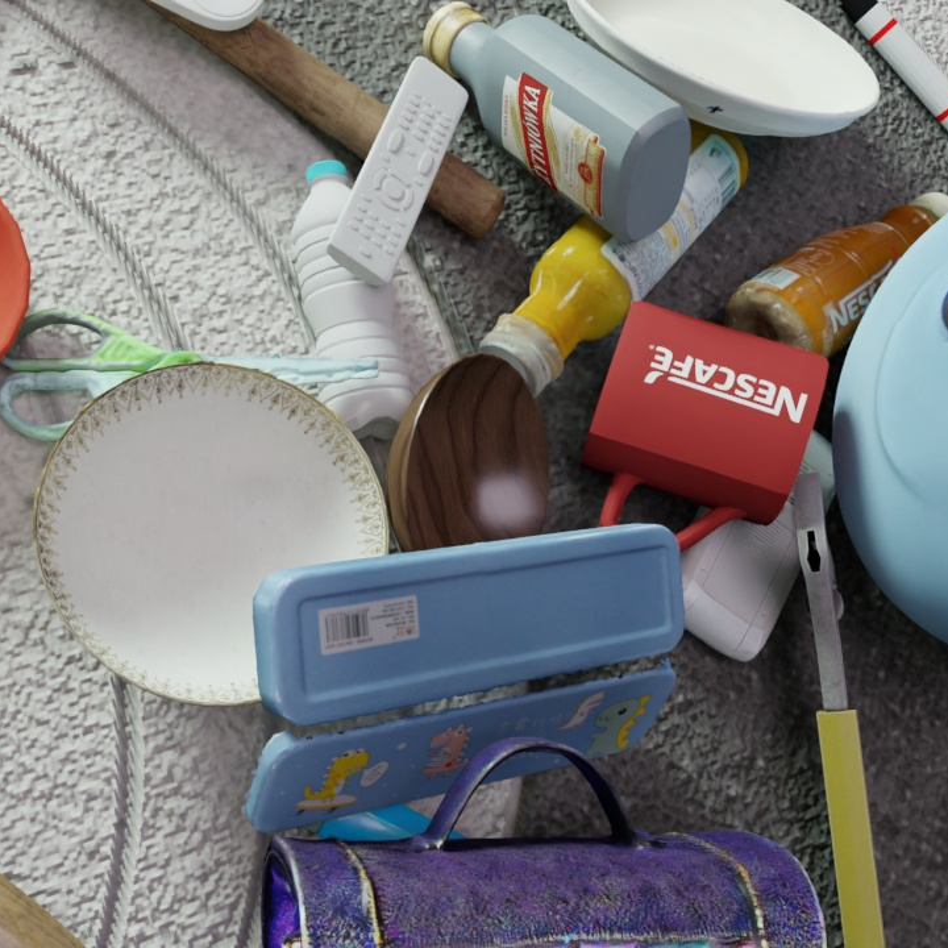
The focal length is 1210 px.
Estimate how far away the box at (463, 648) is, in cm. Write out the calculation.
Edge pixels: (259, 692), (684, 634)
Physical span across the view ≈ 18.4 cm
Span in the image = √((684 − 259)² + (692 − 634)²) = 429 px
Distance from the camera = focal length × physical span / span in the image = 1210 × 18.4 / 429 = 51.9 cm
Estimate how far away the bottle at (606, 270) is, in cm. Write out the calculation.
Edge pixels: (729, 134), (514, 370)
Physical span across the view ≈ 16.6 cm
Span in the image = √((729 − 514)² + (370 − 134)²) = 319 px
Distance from the camera = focal length × physical span / span in the image = 1210 × 16.6 / 319 = 63.0 cm
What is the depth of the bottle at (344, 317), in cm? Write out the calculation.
Edge pixels: (322, 160), (372, 435)
Physical span across the view ≈ 13.5 cm
Span in the image = √((372 − 322)² + (435 − 160)²) = 280 px
Distance from the camera = focal length × physical span / span in the image = 1210 × 13.5 / 280 = 58.3 cm
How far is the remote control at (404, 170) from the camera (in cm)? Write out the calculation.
Edge pixels: (442, 70), (354, 275)
Physical span across the view ≈ 10.7 cm
Span in the image = √((442 − 354)² + (275 − 70)²) = 223 px
Distance from the camera = focal length × physical span / span in the image = 1210 × 10.7 / 223 = 58.1 cm
